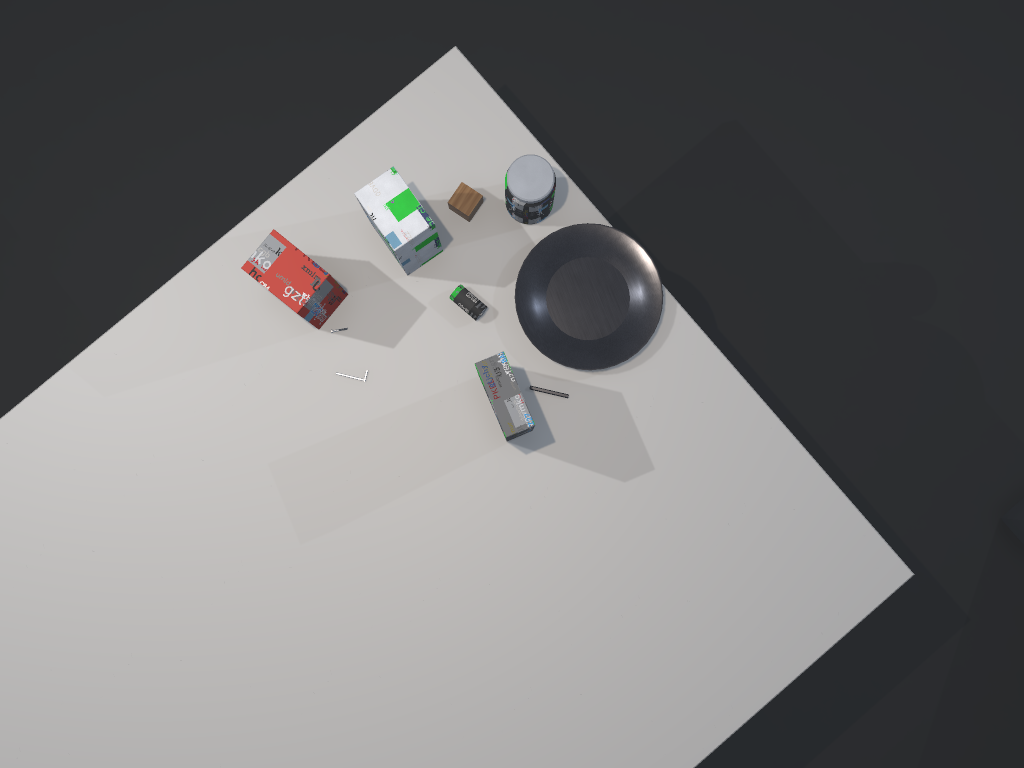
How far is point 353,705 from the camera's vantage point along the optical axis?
148.3 centimetres

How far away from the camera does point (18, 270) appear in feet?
7.574

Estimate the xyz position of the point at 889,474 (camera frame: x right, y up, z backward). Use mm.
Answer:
(802, -192, -2270)

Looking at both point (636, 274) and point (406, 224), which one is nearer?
point (406, 224)

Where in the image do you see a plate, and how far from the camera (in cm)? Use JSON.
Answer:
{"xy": [588, 296], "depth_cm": 152.6}

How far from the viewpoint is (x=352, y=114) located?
7.665 feet

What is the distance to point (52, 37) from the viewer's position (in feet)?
7.714

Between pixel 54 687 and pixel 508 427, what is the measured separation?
2.444 ft

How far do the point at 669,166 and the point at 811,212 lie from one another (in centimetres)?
32.3

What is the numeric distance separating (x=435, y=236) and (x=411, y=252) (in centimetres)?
3.9

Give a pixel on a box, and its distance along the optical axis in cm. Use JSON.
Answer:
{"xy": [400, 220], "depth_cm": 136.4}

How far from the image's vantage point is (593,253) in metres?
1.529

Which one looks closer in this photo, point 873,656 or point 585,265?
point 585,265

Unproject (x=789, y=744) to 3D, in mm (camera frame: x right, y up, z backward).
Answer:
(577, -750, -2224)

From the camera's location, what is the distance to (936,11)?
2.354 m

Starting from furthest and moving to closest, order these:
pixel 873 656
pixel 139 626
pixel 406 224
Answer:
pixel 873 656 > pixel 139 626 > pixel 406 224

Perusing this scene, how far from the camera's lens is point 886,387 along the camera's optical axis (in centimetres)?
228.6

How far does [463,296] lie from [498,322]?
0.212 ft

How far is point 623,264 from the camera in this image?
1.526m
